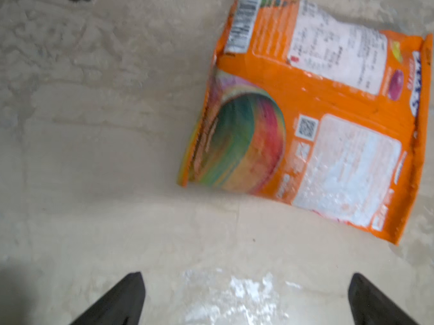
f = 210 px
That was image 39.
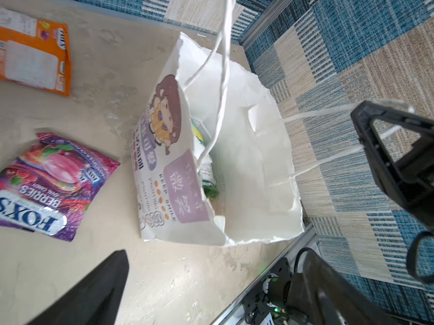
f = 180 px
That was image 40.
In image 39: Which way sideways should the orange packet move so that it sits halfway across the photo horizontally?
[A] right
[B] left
[B] left
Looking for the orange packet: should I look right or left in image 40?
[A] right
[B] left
[B] left
